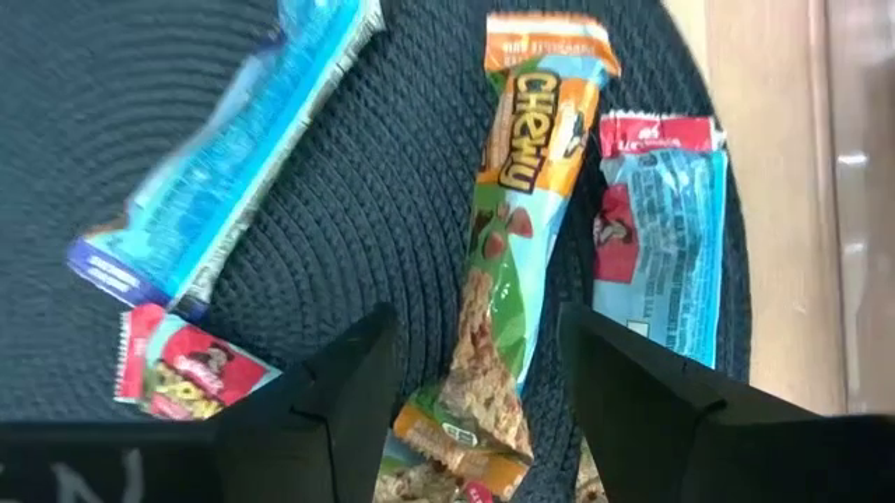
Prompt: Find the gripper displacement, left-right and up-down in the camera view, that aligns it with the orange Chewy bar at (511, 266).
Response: Go 6 mm to the right and 10 mm up.

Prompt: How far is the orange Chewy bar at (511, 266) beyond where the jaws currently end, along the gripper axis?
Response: Still 13 mm.

